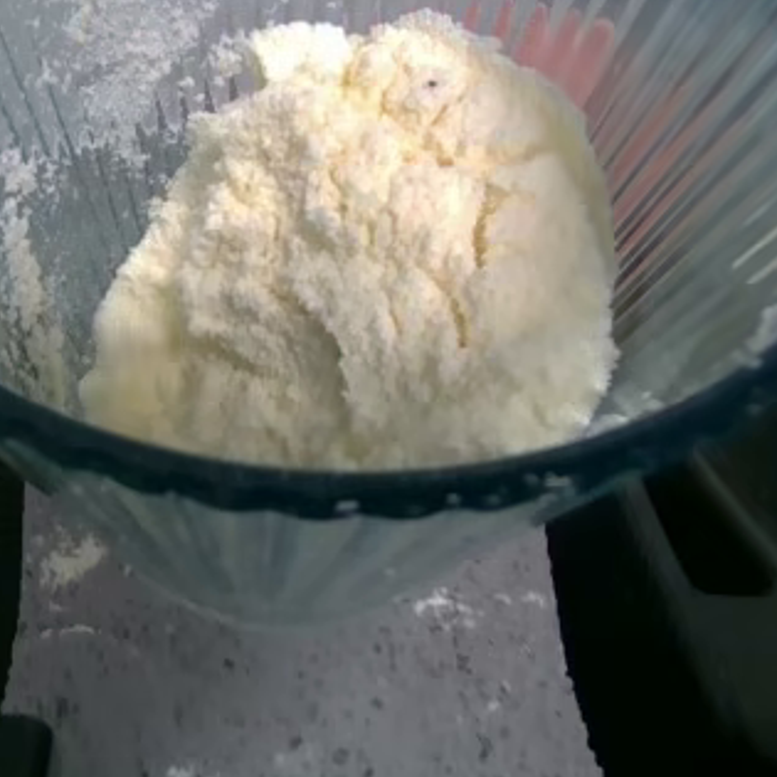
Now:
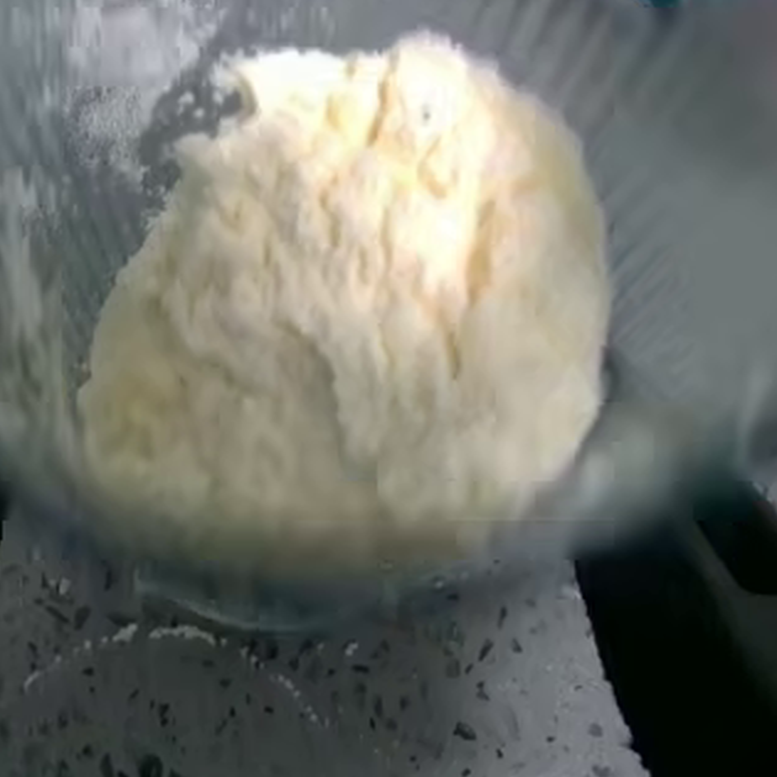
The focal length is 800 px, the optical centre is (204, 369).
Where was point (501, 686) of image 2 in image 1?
[249, 639]
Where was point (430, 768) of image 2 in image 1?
[212, 686]
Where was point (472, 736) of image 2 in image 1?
[234, 667]
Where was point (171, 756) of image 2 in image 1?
[74, 697]
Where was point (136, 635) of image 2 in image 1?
[52, 635]
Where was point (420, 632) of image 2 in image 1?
[205, 615]
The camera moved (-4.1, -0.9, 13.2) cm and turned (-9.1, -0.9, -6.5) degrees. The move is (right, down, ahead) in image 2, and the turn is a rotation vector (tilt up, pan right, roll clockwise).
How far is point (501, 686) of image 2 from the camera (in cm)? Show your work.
Match in image 1: (249, 639)
Lens distortion: small
Corrected for the turn = (249, 639) rotated by (9.1, 0.9, 6.5) degrees = (237, 508)
Parallax in x = 237 - 501 = -264 px
Pixels from centre = 237 - 204 = 33 px
Depth = (focal length * move right - pixels from centre * move ahead) / parallax = (800 * (-4.1) - 33 * 13.2) / (-264) = (-3280 - 435.6) / (-264) = -3715.6 / (-264) = 14.1 cm
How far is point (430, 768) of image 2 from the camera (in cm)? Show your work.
Match in image 1: (212, 686)
Lens distortion: small
Corrected for the turn = (212, 686) rotated by (9.1, 0.9, 6.5) degrees = (197, 546)
Parallax in x = 197 - 430 = -233 px
Pixels from centre = 197 - 204 = -7 px
Depth = (focal length * move right - pixels from centre * move ahead) / parallax = (800 * (-4.1) - (-7) * 13.2) / (-233) = (-3280 - (-92.4)) / (-233) = -3187.6 / (-233) = 13.7 cm
